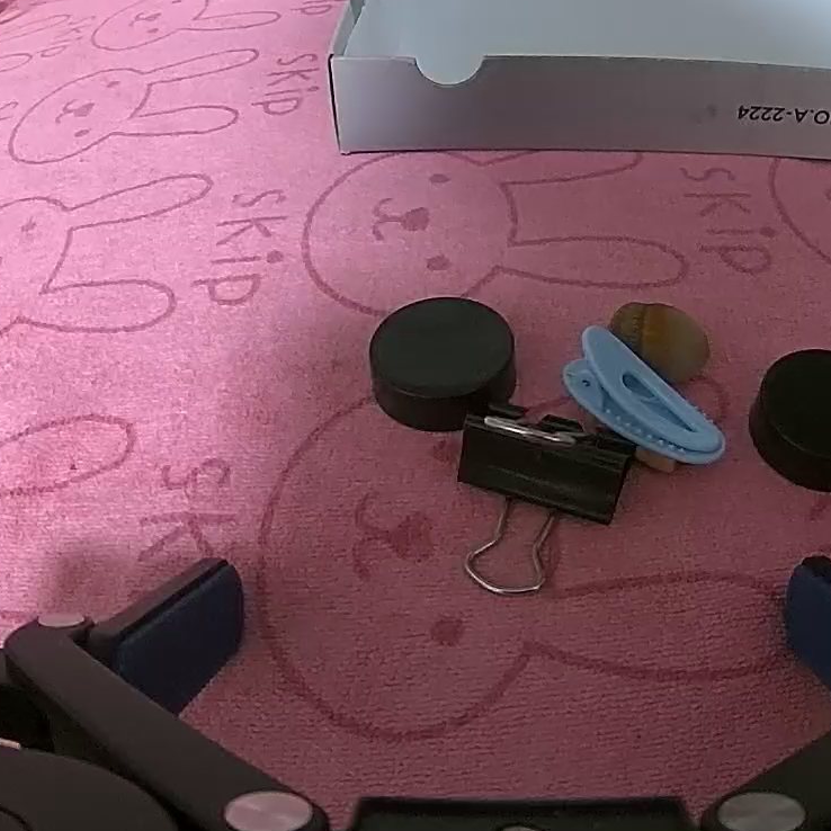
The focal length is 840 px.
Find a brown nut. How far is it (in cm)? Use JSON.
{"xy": [661, 338], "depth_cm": 19.1}
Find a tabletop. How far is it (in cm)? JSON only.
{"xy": [17, 197], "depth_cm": 26.3}
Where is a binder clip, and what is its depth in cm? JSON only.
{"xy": [545, 466], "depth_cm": 16.8}
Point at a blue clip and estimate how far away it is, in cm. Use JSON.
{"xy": [642, 409], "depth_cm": 17.9}
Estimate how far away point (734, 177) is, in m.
0.263
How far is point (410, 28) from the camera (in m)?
0.335
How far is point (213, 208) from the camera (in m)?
0.252
